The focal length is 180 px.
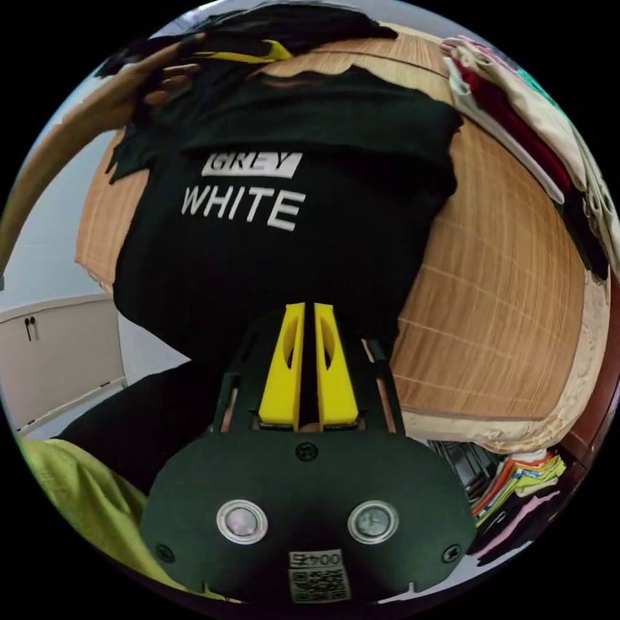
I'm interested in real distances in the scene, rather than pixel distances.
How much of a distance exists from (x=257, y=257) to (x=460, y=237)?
0.741 feet

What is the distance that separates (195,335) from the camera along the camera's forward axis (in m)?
0.219

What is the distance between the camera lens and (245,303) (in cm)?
19.5

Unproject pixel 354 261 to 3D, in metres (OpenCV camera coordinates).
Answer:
(0.042, -0.050, 0.165)

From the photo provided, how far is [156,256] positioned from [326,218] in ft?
0.871

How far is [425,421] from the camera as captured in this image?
177mm

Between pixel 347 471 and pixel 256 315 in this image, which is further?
pixel 256 315

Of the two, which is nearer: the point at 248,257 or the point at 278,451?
the point at 278,451

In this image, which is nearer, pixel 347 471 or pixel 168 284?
pixel 347 471

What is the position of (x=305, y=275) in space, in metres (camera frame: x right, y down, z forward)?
(-0.006, -0.039, 0.177)

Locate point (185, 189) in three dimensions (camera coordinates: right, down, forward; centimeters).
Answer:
(-18.8, -18.6, 19.0)

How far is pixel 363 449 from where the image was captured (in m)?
0.044

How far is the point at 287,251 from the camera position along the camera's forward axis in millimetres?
177

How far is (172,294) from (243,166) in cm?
20.1

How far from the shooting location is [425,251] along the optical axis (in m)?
0.157

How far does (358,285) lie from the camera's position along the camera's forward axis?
0.168 m

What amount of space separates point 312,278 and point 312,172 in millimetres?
120

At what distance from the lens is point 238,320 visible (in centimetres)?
20.0

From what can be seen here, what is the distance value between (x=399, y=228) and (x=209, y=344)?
0.853 ft

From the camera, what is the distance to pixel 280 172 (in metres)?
0.166

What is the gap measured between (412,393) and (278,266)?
20.7 centimetres
